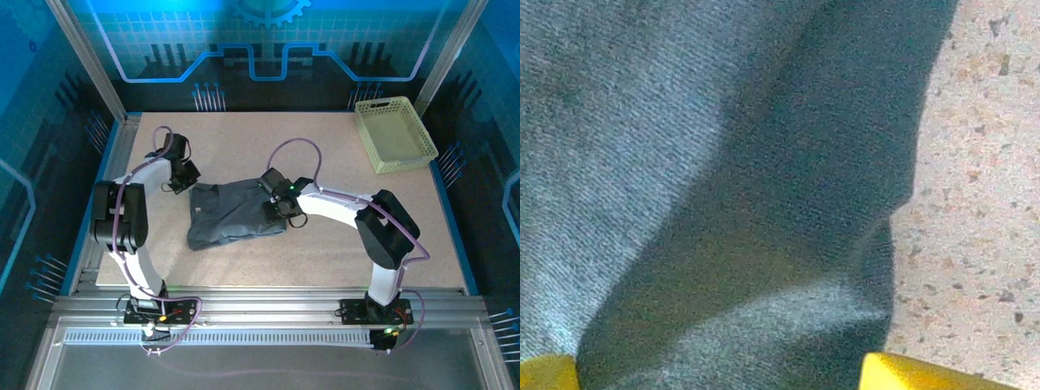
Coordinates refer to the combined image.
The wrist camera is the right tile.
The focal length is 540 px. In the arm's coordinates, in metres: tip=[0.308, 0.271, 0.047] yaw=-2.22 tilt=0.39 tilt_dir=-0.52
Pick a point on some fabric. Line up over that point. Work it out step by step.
Fabric: at (542, 93)
Going straight down, the gripper lands at: (722, 346)
Gap right in the image ≈ -0.031 m
Gap up in the image ≈ 0.051 m
Image right, in the arm's axes = (cos(yaw), sin(yaw)) = (cos(-2.22), sin(-2.22)) = (-0.605, -0.797)
Image up, in the arm's axes = (-sin(yaw), cos(yaw)) = (0.797, -0.605)
Move = gap right × image right + gap up × image up = -0.031 × (-0.605, -0.797) + 0.051 × (0.797, -0.605) = (0.059, -0.006) m
Target = tip + move = (0.308, 0.271) + (0.059, -0.006) = (0.367, 0.265) m
Length of the move = √(0.059² + (-0.006)²) = 0.059 m
Lined up before moving (within 0.02 m)? 0.059 ≥ 0.02, so no
